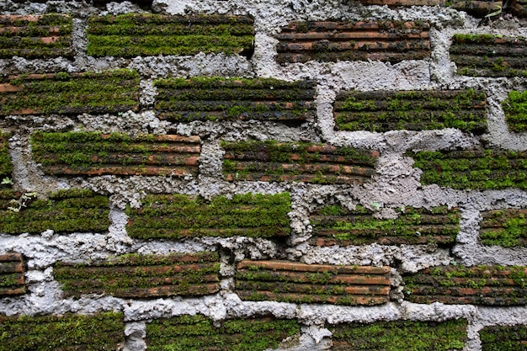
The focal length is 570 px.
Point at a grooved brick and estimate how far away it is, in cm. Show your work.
Pixel: (142, 276)
Endpoints: (55, 278), (218, 273)
Apparent size = √((218 − 55)² + (278 − 273)²) = 163 px
Actual size ≈ 21.6 cm
Depth = focal length × actual size / apparent size = 570 × 21.6 / 163 = 75.5 cm
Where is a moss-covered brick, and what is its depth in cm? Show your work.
Pixel: (115, 154)
Endpoints: (31, 149), (198, 156)
Apparent size = √((198 − 31)² + (156 − 149)²) = 167 px
Actual size ≈ 21.9 cm
Depth = focal length × actual size / apparent size = 570 × 21.9 / 167 = 74.7 cm
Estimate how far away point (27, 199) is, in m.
0.737
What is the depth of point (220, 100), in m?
0.756
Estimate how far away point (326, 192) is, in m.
0.767
